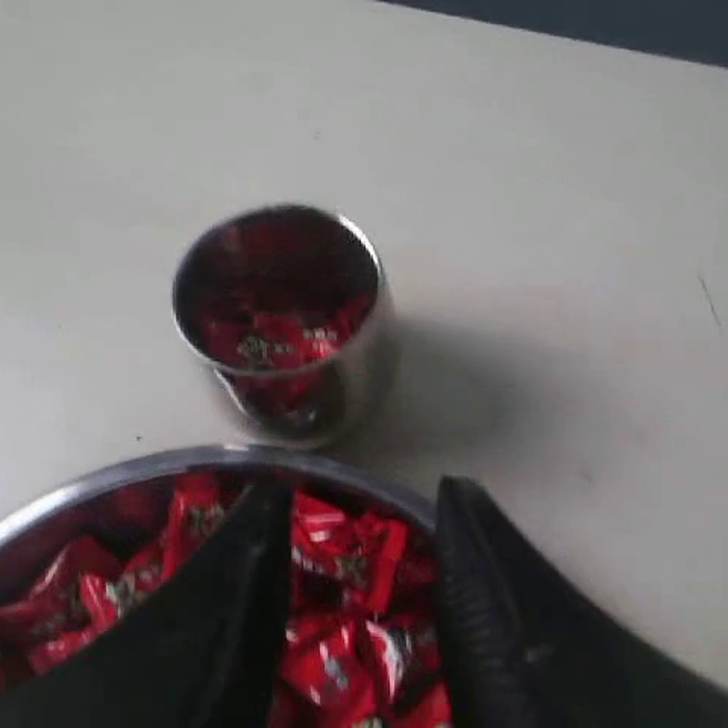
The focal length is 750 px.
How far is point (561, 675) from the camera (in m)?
0.067
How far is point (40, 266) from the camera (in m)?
0.336
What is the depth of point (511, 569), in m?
0.088
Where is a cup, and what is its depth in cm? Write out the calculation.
Pixel: (342, 392)
Edge pixels: (224, 222), (363, 402)
Size in pixels = sqrt((363 - 224)^2 + (402 - 222)^2) = 227 px
True size: about 7.6 cm
Depth = focal length * true size / size in pixels = 750 * 7.6 / 227 = 25.1 cm
